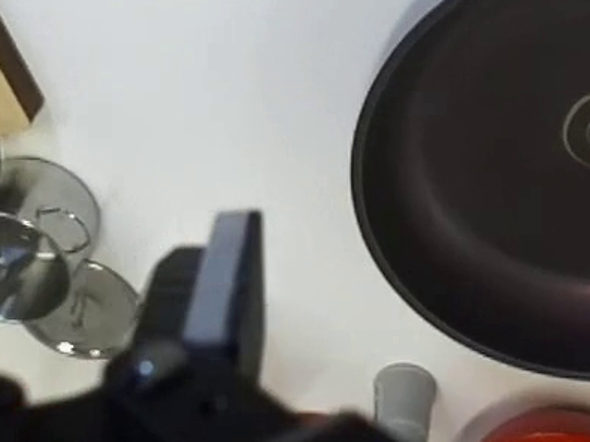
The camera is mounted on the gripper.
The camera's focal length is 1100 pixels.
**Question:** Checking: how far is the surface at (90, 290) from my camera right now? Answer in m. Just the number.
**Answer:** 0.810

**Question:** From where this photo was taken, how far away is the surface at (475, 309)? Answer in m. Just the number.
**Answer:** 0.735

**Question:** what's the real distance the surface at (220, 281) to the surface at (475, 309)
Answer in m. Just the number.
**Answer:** 0.614

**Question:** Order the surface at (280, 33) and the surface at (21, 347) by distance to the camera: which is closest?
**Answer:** surface at (280, 33)

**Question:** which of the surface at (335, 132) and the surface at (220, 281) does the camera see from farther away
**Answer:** surface at (335, 132)

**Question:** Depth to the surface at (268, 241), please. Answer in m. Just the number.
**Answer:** 0.763

